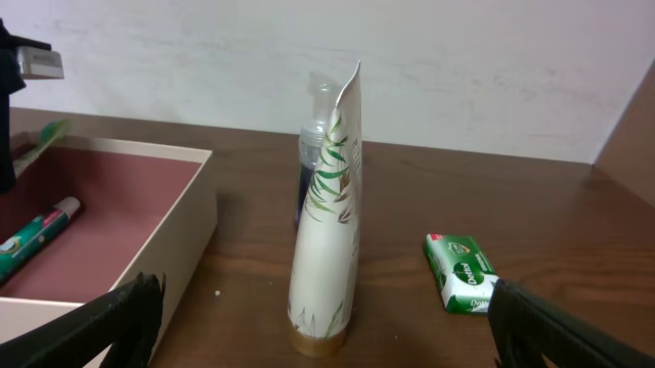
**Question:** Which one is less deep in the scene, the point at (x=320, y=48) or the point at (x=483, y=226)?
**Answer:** Should be the point at (x=483, y=226).

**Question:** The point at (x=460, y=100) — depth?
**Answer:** Depth: 58.3 centimetres.

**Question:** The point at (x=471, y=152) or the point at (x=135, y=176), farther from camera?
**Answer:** The point at (x=471, y=152), I'd say.

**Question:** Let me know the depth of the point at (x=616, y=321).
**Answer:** 32.0 centimetres.

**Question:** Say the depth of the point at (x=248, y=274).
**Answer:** 32.3 centimetres, roughly.

